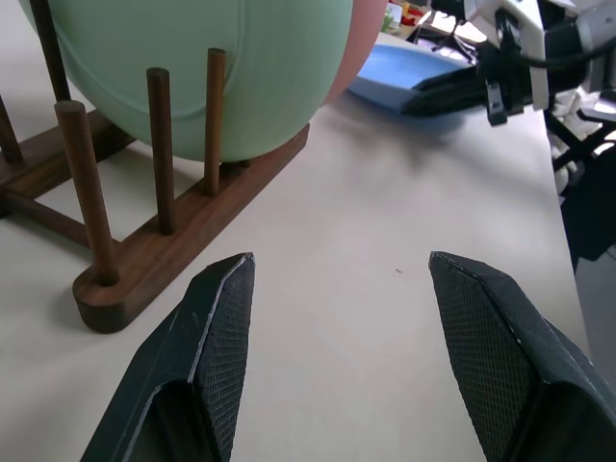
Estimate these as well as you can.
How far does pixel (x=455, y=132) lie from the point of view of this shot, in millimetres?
399mm.
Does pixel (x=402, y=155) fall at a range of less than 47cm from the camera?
Yep.
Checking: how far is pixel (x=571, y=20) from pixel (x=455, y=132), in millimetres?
They're about 130mm apart.
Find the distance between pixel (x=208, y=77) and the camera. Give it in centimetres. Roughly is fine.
The depth is 17cm.
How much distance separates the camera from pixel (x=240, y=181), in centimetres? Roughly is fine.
It's roughly 24cm from the lens.
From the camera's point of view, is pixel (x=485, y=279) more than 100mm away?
Nope.
